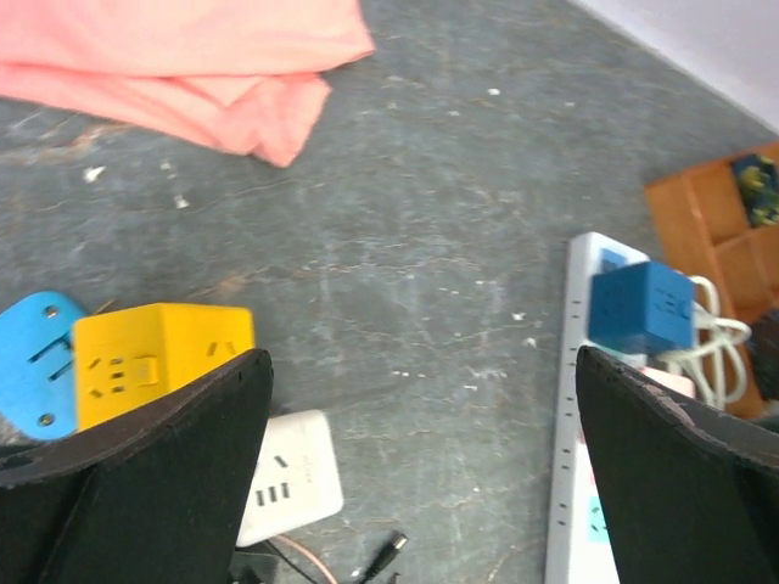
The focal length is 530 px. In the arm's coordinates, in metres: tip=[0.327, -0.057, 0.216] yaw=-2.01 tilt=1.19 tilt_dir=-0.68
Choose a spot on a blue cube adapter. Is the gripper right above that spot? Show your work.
Blue cube adapter: at (12, 358)
Where the gripper would land: (254, 394)
Gap right in the image ≈ -0.120 m
Gap up in the image ≈ 0.015 m
Image right, in the arm's axes = (cos(yaw), sin(yaw)) = (cos(-2.01), sin(-2.01)) = (-0.425, -0.905)
Image up, in the arm's axes = (-sin(yaw), cos(yaw)) = (0.905, -0.425)
Move = gap right × image right + gap up × image up = -0.120 × (-0.425, -0.905) + 0.015 × (0.905, -0.425) = (0.065, 0.102) m
Goal = tip + move = (0.327, -0.057) + (0.065, 0.102) = (0.392, 0.045) m
Length of the move = √(0.065² + 0.102²) = 0.121 m
Lined up (within 0.02 m)? 0.121 ≥ 0.02, so no
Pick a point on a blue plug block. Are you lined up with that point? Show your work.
Blue plug block: at (644, 295)
Where the gripper would land: (254, 394)
Gap right in the image ≈ 0.264 m
Gap up in the image ≈ 0.074 m
Image right, in the arm's axes = (cos(yaw), sin(yaw)) = (cos(-2.01), sin(-2.01)) = (-0.425, -0.905)
Image up, in the arm's axes = (-sin(yaw), cos(yaw)) = (0.905, -0.425)
Move = gap right × image right + gap up × image up = 0.264 × (-0.425, -0.905) + 0.074 × (0.905, -0.425) = (-0.045, -0.270) m
Goal = tip + move = (0.327, -0.057) + (-0.045, -0.270) = (0.282, -0.327) m
Length of the move = √((-0.045)² + (-0.270)²) = 0.274 m
Lined up (within 0.02 m)? 0.274 ≥ 0.02, so no
